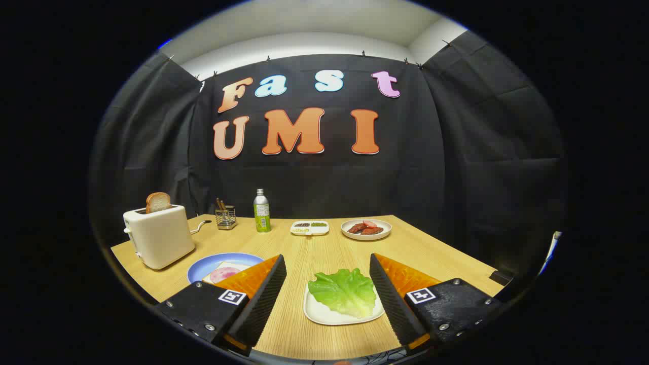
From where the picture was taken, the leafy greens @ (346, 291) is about 230 mm away.
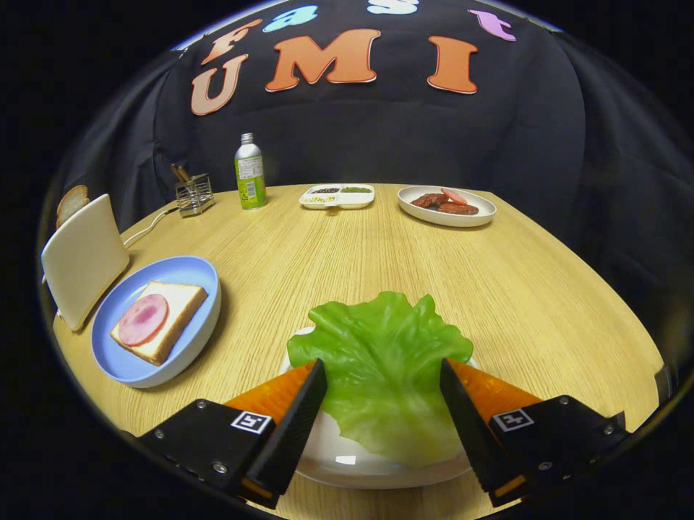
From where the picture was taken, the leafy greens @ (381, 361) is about 130 mm away.
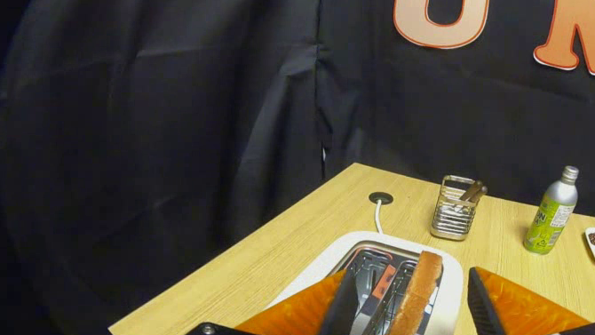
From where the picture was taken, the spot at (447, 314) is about 161 mm away.
